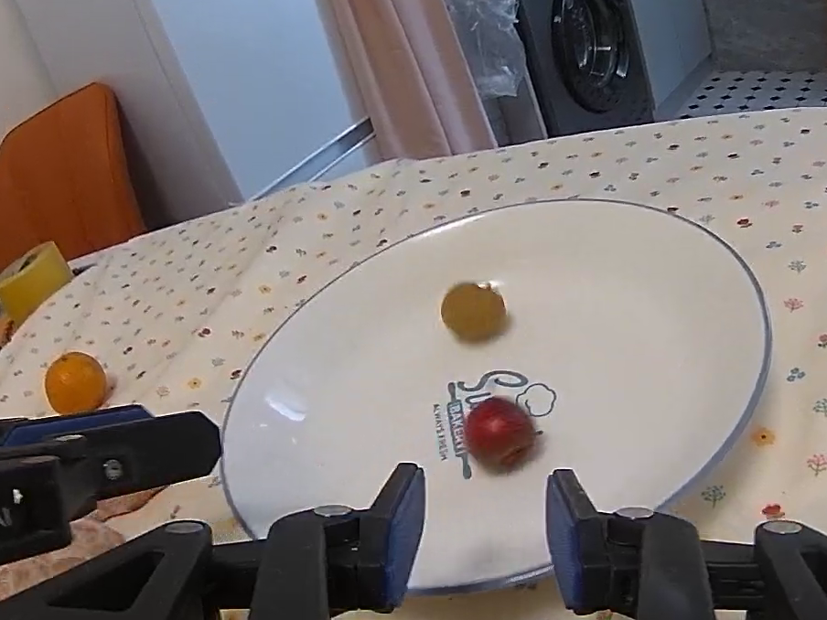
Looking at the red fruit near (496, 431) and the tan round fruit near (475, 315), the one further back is the tan round fruit.
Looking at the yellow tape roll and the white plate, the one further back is the yellow tape roll.
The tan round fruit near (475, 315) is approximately 2.8 cm in width.
